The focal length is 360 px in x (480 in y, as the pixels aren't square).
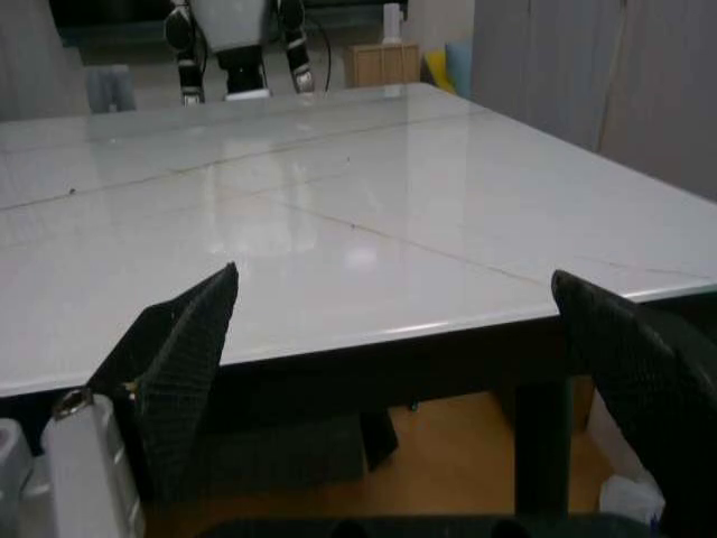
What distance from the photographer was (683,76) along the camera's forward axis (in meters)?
0.754

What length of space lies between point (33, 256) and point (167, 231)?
0.094 metres

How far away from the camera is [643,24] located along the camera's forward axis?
833 mm

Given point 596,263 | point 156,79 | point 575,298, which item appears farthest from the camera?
point 156,79

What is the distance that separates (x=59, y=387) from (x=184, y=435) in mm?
116

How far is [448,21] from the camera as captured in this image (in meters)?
2.371

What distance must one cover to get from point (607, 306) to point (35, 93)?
308.3 cm

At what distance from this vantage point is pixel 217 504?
101.8 centimetres

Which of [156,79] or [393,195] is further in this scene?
[156,79]

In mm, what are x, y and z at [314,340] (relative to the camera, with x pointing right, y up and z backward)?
(-19, -26, -171)

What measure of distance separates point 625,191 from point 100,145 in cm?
67.7

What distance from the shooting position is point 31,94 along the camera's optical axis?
2.238 m

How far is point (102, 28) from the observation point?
206.6cm

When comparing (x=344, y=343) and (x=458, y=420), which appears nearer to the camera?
(x=344, y=343)

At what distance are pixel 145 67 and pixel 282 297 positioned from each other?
102.41 inches

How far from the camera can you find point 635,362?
0.085 m

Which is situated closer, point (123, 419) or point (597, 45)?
point (123, 419)

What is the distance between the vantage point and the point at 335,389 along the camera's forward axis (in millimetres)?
181

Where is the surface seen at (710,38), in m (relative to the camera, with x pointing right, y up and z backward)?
(0.698, 0.333, -0.701)

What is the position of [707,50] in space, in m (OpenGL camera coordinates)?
(0.698, 0.318, -0.707)

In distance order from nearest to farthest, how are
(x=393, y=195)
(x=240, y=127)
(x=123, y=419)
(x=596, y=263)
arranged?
1. (x=123, y=419)
2. (x=596, y=263)
3. (x=393, y=195)
4. (x=240, y=127)

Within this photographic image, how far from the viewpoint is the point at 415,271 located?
212 millimetres

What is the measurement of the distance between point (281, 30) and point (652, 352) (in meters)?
1.043
